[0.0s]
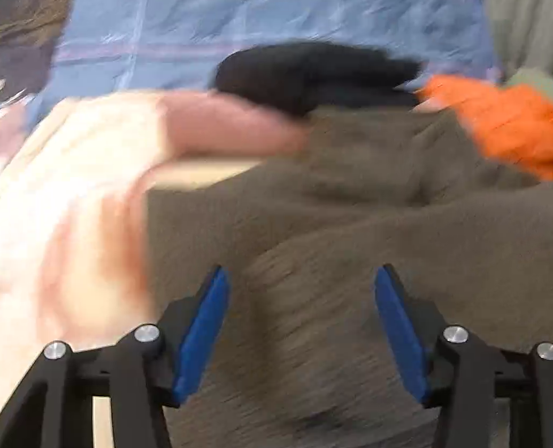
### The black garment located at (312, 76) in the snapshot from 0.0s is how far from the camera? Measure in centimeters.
Approximately 36.0 centimetres

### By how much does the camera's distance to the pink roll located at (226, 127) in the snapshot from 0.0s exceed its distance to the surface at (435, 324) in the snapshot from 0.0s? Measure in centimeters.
Approximately 29.8 centimetres

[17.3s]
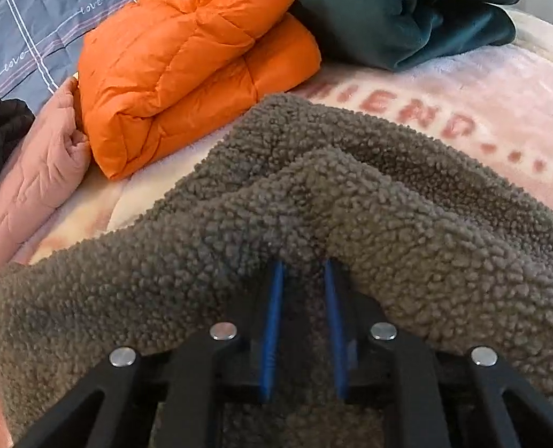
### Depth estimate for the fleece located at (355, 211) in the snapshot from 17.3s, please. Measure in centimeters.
Approximately 11.4 centimetres

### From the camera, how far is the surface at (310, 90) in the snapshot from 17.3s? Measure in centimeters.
Approximately 24.0 centimetres

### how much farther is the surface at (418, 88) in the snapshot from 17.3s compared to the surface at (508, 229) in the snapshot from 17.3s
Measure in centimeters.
Approximately 9.2 centimetres

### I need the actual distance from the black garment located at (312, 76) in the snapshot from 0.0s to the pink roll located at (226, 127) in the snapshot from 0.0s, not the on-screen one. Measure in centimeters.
Approximately 11.9 centimetres

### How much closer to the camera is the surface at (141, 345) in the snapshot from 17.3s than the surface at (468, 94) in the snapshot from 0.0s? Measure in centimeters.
35.2 centimetres

